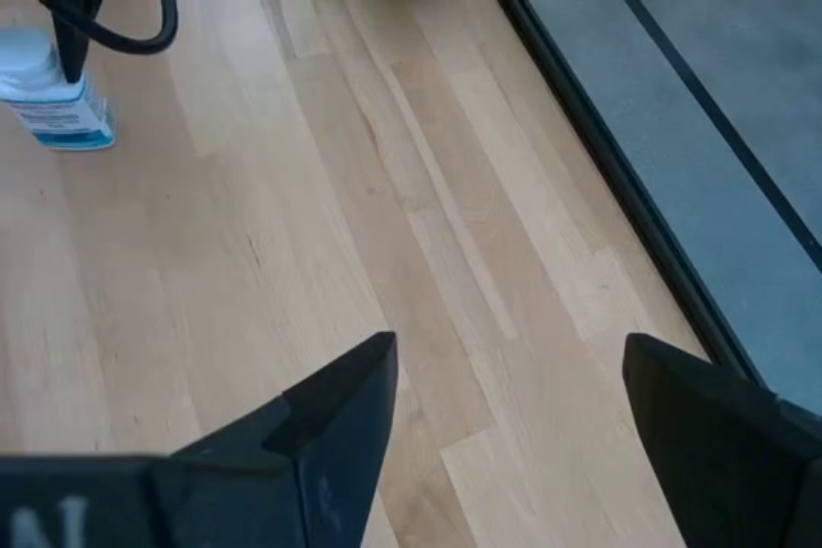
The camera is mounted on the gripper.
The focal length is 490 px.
(1) The white bottle: still ahead of the fingertips after they advance 0.1 m in the direction they face?
[1] Yes
[2] No
Solution: [1] Yes
(2) how far left or right do the fingers have to go to be in line with the white bottle
[1] right 0.285 m
[2] left 0.285 m
Solution: [2] left 0.285 m
(3) In the wrist-mounted camera's frame, is an up or a down shift needed to point at the white bottle?
[1] down
[2] up
Solution: [2] up
